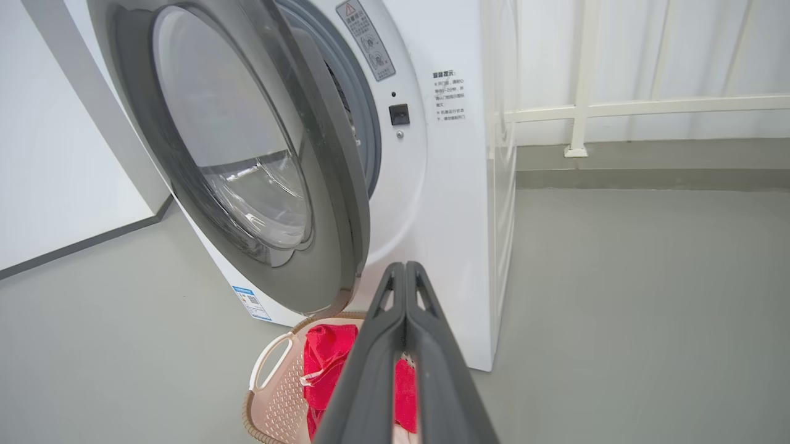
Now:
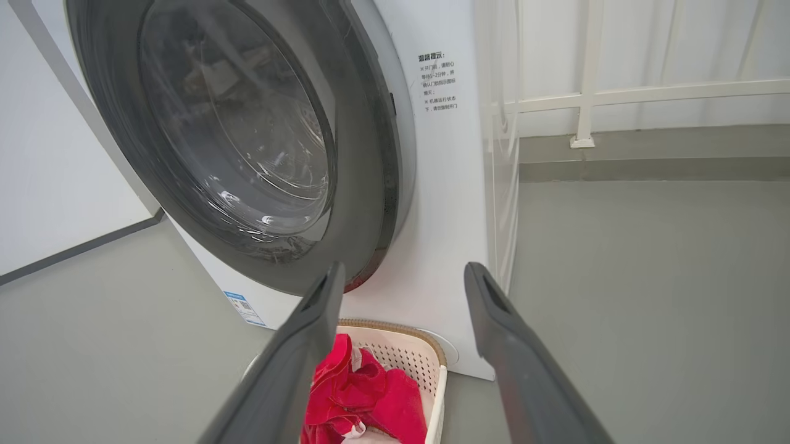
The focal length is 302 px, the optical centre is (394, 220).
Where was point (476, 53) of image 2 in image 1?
[483, 73]
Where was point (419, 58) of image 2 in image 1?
[434, 75]
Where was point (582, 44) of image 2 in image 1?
[577, 59]
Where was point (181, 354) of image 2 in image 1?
[187, 348]
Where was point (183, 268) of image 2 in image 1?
[187, 266]
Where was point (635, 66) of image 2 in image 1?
[627, 81]
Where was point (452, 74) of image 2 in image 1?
[461, 89]
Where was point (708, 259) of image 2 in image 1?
[692, 263]
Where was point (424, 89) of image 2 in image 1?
[437, 101]
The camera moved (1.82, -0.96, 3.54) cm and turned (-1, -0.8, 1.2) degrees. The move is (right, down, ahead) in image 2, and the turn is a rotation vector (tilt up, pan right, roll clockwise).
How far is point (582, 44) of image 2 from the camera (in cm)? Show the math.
In image 1: (577, 59)
Lens distortion: small
Without the rotation = (577, 59) rotated by (1, 0.8, -1.2) degrees = (581, 47)
Disparity in y = 47 - 44 = 3 px, too small to triangulate
Depth by eye ≈ 92.4 cm
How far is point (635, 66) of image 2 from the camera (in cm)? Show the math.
In image 1: (627, 81)
Lens distortion: small
Without the rotation = (627, 81) rotated by (1, 0.8, -1.2) degrees = (633, 68)
Disparity in x = 633 - 635 = -2 px, too small to triangulate
Depth by eye ≈ 92.2 cm
